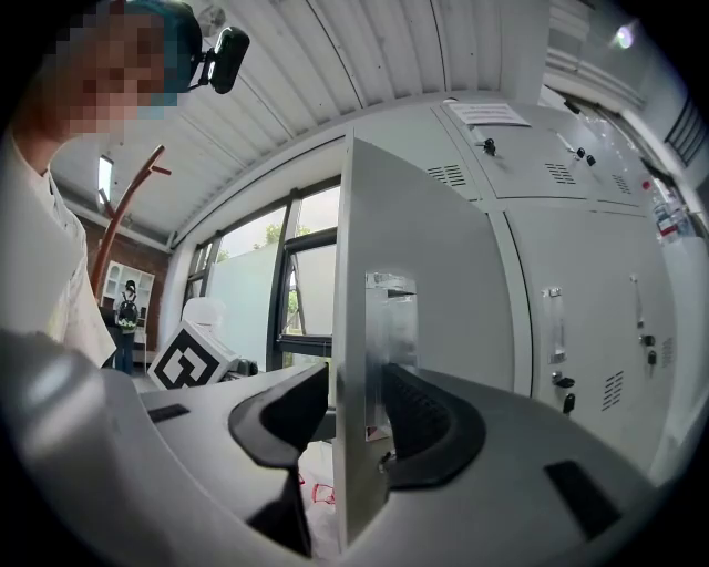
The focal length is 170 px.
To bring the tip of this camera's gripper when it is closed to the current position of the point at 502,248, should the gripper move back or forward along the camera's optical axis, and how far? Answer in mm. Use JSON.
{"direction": "forward", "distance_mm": 107}

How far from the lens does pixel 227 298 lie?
1718 mm

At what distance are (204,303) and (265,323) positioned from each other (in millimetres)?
569

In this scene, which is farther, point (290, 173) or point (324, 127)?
point (290, 173)

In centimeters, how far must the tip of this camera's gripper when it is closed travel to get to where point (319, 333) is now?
127.0

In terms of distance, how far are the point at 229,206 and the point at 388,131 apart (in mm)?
2272

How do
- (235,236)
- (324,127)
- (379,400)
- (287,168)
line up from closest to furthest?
(379,400) < (324,127) < (287,168) < (235,236)

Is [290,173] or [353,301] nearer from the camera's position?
[353,301]

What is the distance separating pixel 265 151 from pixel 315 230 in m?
1.115

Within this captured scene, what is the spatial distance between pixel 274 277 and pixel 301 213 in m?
0.734

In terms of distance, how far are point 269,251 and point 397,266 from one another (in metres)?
1.765

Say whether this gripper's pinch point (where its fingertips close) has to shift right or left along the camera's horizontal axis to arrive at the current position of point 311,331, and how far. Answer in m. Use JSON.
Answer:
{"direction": "left", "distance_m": 0.361}

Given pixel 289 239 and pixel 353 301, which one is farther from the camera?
pixel 289 239

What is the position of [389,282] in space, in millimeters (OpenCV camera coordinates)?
(22, 1, 113)

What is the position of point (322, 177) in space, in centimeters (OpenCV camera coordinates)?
(-33.8, -103.7, 150.0)

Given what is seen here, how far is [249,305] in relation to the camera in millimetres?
1516

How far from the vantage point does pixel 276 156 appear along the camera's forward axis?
1299 mm

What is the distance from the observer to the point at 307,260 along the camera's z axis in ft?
4.711

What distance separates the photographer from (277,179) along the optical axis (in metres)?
1.474

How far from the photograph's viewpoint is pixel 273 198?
5.650 feet

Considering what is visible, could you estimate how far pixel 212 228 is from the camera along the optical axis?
7.078 ft

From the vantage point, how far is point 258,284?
5.046ft

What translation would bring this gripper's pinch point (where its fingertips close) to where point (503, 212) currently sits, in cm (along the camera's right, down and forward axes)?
(26.2, -17.4, 11.7)

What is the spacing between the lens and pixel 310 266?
1.415 metres

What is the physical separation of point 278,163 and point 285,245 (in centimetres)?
86.6

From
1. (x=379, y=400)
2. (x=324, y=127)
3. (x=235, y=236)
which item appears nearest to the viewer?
(x=379, y=400)

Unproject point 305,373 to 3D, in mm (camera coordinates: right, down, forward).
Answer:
(-27, 49, 80)
